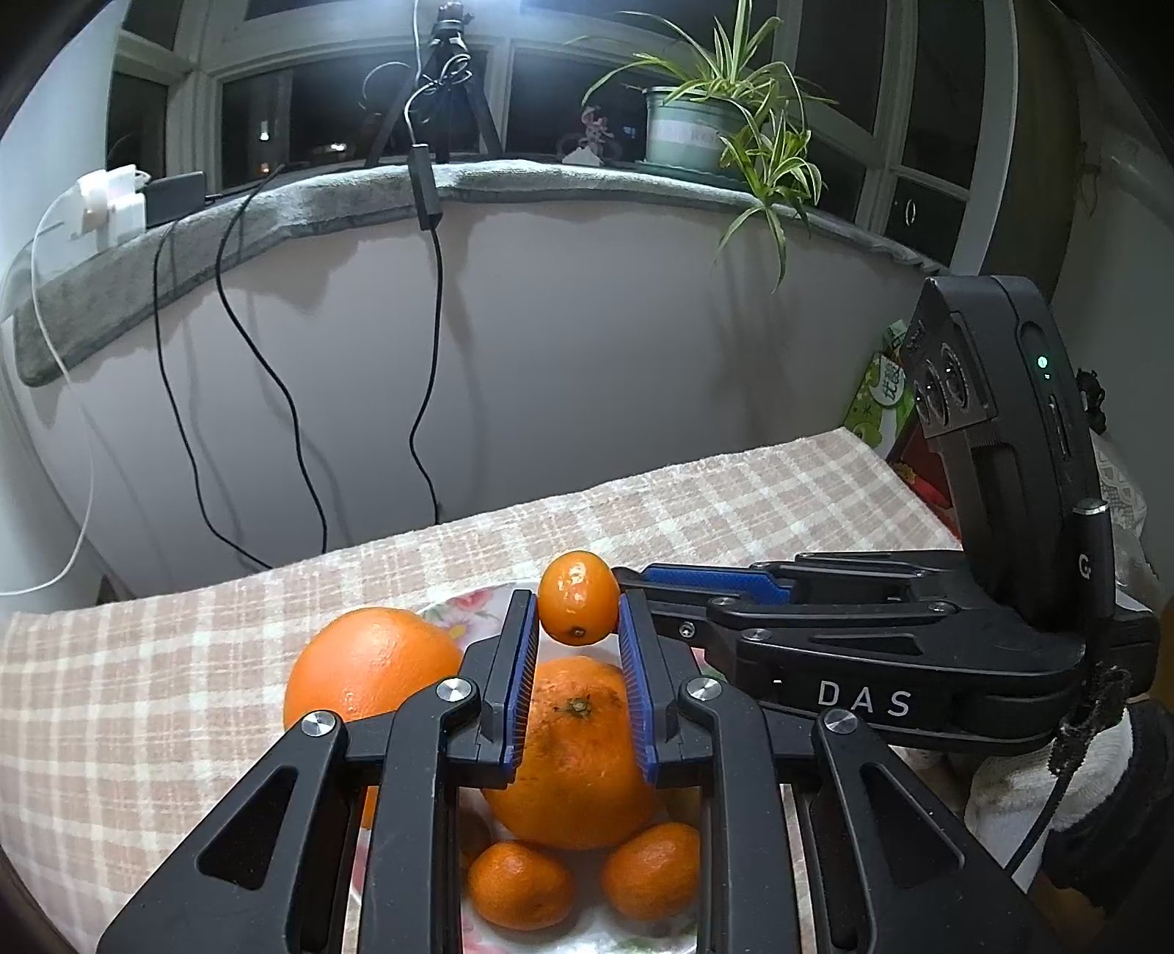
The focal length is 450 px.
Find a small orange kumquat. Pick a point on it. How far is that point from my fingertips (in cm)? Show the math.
Where the fingertips would meet: at (576, 605), depth ≈ 13.1 cm
Small orange kumquat: at (579, 598), depth ≈ 11.6 cm
Forward = object depth - fingertip depth = 11.6 - 13.1 = -1.5 cm
Right of the fingertips ≈ 0.1 cm
Down from the fingertips ≈ -0.6 cm
Total distance = √(forward² + right² + down²) = √((-1.5)² + 0.1² + (-0.6)²) = 1.6 cm
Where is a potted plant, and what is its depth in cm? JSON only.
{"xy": [704, 125], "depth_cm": 35.5}
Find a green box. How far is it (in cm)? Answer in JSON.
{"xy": [880, 396], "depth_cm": 67.2}
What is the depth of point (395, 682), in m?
0.110
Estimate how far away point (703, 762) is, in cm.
6.5
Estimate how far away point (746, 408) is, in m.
0.611
